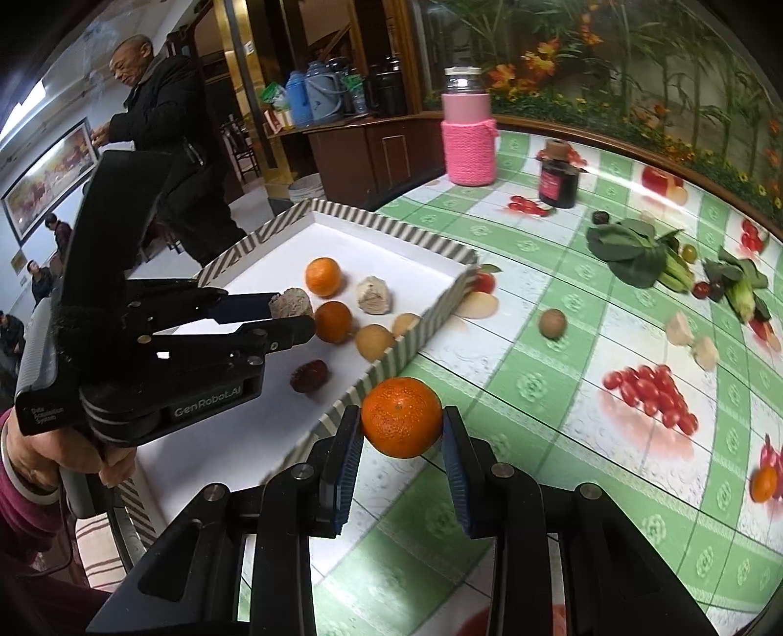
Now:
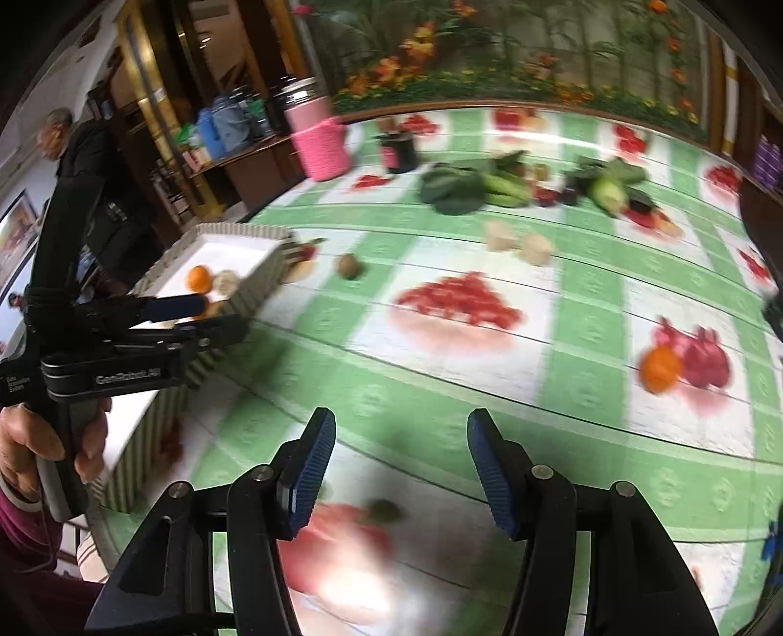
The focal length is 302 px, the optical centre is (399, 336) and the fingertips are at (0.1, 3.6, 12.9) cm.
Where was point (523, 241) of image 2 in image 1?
[698, 342]
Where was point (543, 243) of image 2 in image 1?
[712, 349]
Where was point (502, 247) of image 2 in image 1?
[681, 342]
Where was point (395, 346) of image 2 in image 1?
[610, 439]
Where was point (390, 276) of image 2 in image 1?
[593, 348]
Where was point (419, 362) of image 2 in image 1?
[630, 461]
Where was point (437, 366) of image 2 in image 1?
[643, 466]
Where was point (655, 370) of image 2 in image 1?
[765, 486]
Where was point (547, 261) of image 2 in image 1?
[713, 367]
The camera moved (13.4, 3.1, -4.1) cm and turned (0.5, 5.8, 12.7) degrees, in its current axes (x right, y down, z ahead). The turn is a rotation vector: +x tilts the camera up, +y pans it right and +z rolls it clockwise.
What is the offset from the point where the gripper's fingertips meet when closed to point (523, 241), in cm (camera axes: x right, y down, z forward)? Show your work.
Match in image 1: (698, 342)
Lens distortion: too large to triangulate
Depth ≈ 22.5 cm
Right of the camera ≈ 10.2 cm
Down from the camera ≈ -7.8 cm
Offset = (right, down, depth) − fingertips = (10.2, -7.8, 22.5) − (0.1, 3.6, 12.9) = (10.1, -11.4, 9.6) cm
If I closed now, would that point be between the fingertips? no
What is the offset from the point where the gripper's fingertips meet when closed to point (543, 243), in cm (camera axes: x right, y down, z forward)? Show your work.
Match in image 1: (712, 349)
Lens distortion: too large to triangulate
Depth ≈ 21.6 cm
Right of the camera ≈ 11.6 cm
Down from the camera ≈ -7.5 cm
Offset = (right, down, depth) − fingertips = (11.6, -7.5, 21.6) − (0.1, 3.6, 12.9) = (11.5, -11.1, 8.7) cm
If I closed now, would that point be between the fingertips? no
